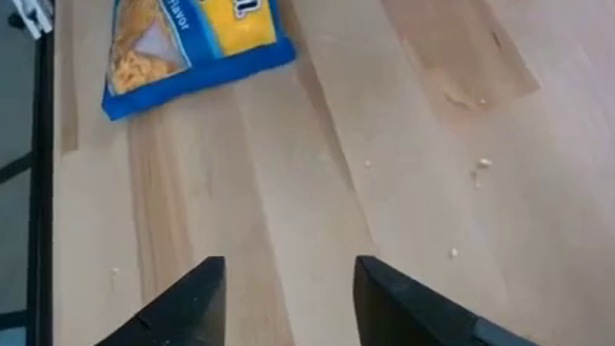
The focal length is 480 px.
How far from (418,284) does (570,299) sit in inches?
4.46

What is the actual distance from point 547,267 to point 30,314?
0.266 meters

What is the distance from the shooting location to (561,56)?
0.700 ft

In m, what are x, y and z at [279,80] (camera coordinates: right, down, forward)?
(-0.016, -0.050, 0.262)

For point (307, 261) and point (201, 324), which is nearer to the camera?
point (201, 324)

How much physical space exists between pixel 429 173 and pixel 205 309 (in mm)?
155

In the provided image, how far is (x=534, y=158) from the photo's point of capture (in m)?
0.200

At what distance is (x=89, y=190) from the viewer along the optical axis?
0.933ft

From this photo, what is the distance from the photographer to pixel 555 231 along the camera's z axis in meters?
0.187

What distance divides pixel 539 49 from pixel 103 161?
0.240 metres

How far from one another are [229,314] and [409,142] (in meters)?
0.114

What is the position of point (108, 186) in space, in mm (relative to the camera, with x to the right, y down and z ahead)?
(-121, 8, 280)

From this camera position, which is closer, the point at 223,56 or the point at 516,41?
the point at 516,41

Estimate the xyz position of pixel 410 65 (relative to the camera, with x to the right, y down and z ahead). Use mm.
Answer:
(48, -51, 237)

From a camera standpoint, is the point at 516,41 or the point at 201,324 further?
the point at 516,41

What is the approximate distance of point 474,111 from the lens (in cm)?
21.7

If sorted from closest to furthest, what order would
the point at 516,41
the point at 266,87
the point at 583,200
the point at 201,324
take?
the point at 201,324 < the point at 583,200 < the point at 516,41 < the point at 266,87

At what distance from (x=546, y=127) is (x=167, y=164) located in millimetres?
188

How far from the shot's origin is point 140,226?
0.258 m

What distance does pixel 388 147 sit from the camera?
224 mm

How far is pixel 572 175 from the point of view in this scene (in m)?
0.193

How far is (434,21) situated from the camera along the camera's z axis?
0.243 metres

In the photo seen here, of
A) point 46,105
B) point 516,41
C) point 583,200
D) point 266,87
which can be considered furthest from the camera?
point 46,105
